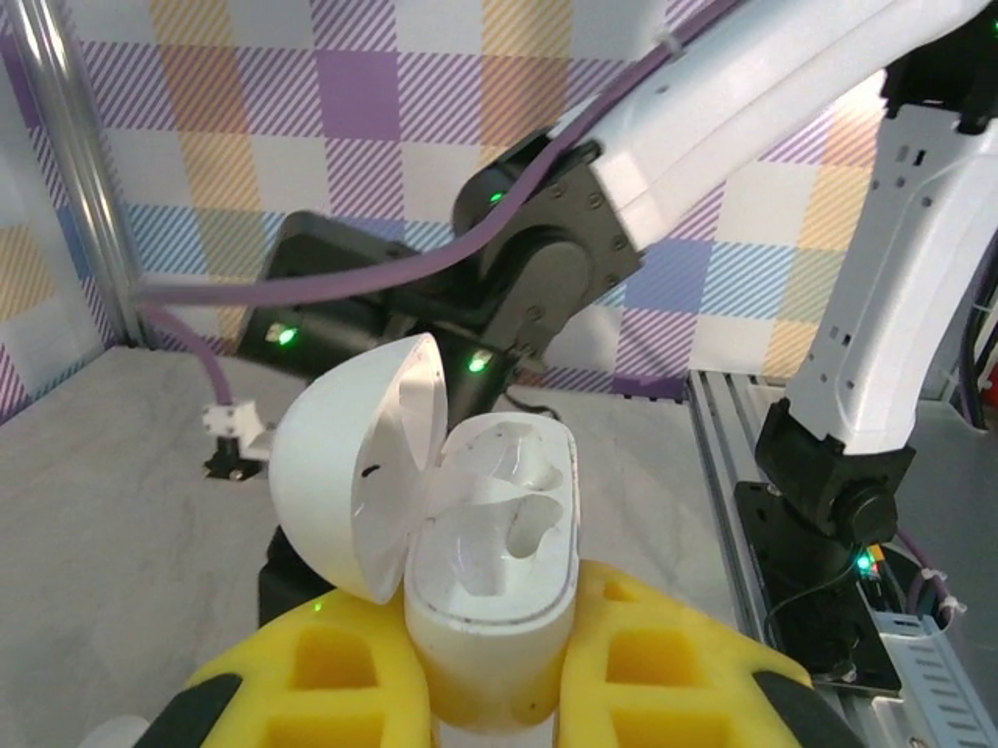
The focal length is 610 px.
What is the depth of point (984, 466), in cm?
60.3
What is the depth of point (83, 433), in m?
0.613
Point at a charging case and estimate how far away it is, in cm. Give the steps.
Pixel: (462, 518)
Opposite edges: (331, 371), (563, 644)
Size in pixels = sqrt((563 - 331)**2 + (644 - 371)**2) = 358 px
True size ~ 4.3 cm
Distance from the camera = focal length * true size / size in pixels = 610 * 4.3 / 358 = 7.3 cm
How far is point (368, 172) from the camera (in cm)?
69.1
